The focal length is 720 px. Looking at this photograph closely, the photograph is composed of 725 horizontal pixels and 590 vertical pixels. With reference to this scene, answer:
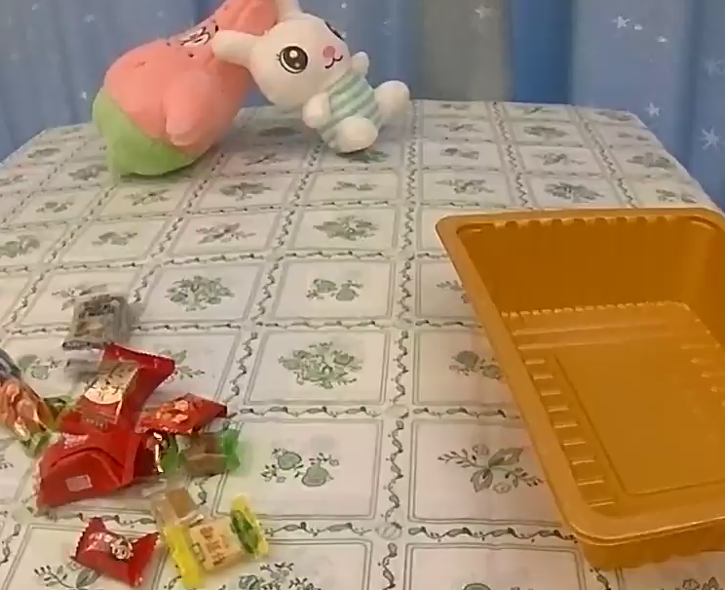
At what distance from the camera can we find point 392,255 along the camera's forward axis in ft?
1.797

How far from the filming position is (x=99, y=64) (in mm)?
1090

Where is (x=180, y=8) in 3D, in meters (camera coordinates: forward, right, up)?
(1.039, -0.267, 0.450)

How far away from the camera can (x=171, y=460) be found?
0.361 metres

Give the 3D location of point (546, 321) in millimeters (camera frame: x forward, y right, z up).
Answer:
(475, 121, -15)

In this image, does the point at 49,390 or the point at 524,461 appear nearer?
the point at 524,461

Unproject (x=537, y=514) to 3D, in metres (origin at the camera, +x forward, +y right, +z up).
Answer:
(0.337, 0.086, -0.104)

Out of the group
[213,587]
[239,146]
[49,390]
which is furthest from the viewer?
[239,146]

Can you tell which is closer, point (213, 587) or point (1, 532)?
point (213, 587)

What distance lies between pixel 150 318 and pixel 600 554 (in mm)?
342

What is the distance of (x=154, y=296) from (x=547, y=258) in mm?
279

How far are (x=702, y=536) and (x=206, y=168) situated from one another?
0.588 meters

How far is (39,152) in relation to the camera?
0.848 metres

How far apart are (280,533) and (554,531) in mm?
133

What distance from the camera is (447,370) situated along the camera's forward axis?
1.425 feet

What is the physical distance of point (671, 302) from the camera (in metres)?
0.492

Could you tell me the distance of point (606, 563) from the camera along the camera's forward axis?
11.77 inches

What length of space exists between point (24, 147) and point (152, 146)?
1.041ft

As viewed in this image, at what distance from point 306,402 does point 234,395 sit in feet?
0.149

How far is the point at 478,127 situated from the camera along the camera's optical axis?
0.801 meters

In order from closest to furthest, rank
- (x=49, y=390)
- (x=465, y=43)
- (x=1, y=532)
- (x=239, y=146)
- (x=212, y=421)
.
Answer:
(x=1, y=532)
(x=212, y=421)
(x=49, y=390)
(x=239, y=146)
(x=465, y=43)

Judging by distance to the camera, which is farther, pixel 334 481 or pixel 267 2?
pixel 267 2

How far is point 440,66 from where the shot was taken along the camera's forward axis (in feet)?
2.948
